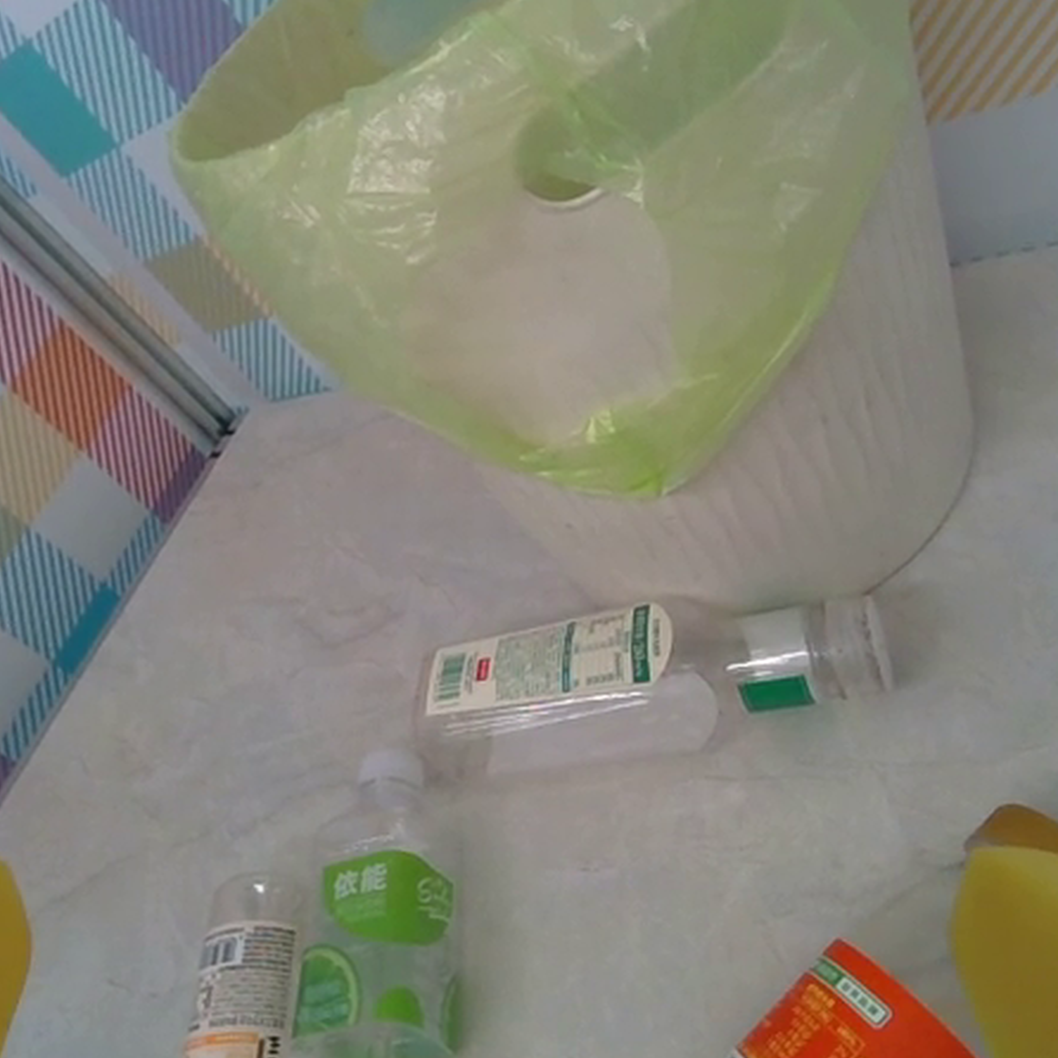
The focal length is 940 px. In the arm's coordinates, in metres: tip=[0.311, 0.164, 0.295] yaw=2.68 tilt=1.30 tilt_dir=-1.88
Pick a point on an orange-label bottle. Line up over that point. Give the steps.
Orange-label bottle: pixel (850, 1056)
Going straight down, the gripper lands: below the image
Offset right in the image ~ -0.007 m
Offset up in the image ~ 0.048 m
Image right, in the arm's axes = (cos(yaw), sin(yaw)) = (cos(2.68), sin(2.68)) = (-0.895, 0.445)
Image up, in the arm's axes = (-sin(yaw), cos(yaw)) = (-0.445, -0.895)
Move = offset right * image right + offset up * image up = -0.007 * (-0.895, 0.445) + 0.048 * (-0.445, -0.895) = (-0.015, -0.046) m
Target = tip + move = (0.311, 0.164) + (-0.015, -0.046) = (0.296, 0.118) m
Distance to move = sqrt((-0.015)**2 + (-0.046)**2) = 0.048 m
Lined up already (within 0.02 m)? 0.048 >= 0.02, so no
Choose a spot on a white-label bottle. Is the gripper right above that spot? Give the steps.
White-label bottle: pixel (651, 665)
Going straight down, the gripper lands: below the image
Offset right in the image ~ -0.043 m
Offset up in the image ~ 0.200 m
Image right, in the arm's axes = (cos(yaw), sin(yaw)) = (cos(2.68), sin(2.68)) = (-0.895, 0.445)
Image up, in the arm's axes = (-sin(yaw), cos(yaw)) = (-0.445, -0.895)
Move = offset right * image right + offset up * image up = -0.043 * (-0.895, 0.445) + 0.200 * (-0.445, -0.895) = (-0.051, -0.198) m
Target = tip + move = (0.311, 0.164) + (-0.051, -0.198) = (0.260, -0.034) m
Distance to move = sqrt((-0.051)**2 + (-0.198)**2) = 0.204 m
Lined up (within 0.02 m)? 0.204 >= 0.02, so no
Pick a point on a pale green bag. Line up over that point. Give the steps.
Pale green bag: pixel (437, 193)
Going straight down, the gripper lands: below the image
Offset right in the image ~ -0.016 m
Offset up in the image ~ 0.208 m
Image right, in the arm's axes = (cos(yaw), sin(yaw)) = (cos(2.68), sin(2.68)) = (-0.895, 0.445)
Image up, in the arm's axes = (-sin(yaw), cos(yaw)) = (-0.445, -0.895)
Move = offset right * image right + offset up * image up = -0.016 * (-0.895, 0.445) + 0.208 * (-0.445, -0.895) = (-0.078, -0.193) m
Target = tip + move = (0.311, 0.164) + (-0.078, -0.193) = (0.233, -0.029) m
Distance to move = sqrt((-0.078)**2 + (-0.193)**2) = 0.208 m
Lined up already (within 0.02 m)? 0.208 >= 0.02, so no
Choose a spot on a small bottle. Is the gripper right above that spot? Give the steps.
Small bottle: pixel (231, 1021)
Going straight down, the gripper lands: below the image
Offset right in the image ~ -0.254 m
Offset up in the image ~ 0.102 m
Image right, in the arm's axes = (cos(yaw), sin(yaw)) = (cos(2.68), sin(2.68)) = (-0.895, 0.445)
Image up, in the arm's axes = (-sin(yaw), cos(yaw)) = (-0.445, -0.895)
Move = offset right * image right + offset up * image up = -0.254 * (-0.895, 0.445) + 0.102 * (-0.445, -0.895) = (0.182, -0.204) m
Target = tip + move = (0.311, 0.164) + (0.182, -0.204) = (0.493, -0.040) m
Distance to move = sqrt(0.182**2 + (-0.204)**2) = 0.273 m
Lined up (within 0.02 m)? 0.273 >= 0.02, so no
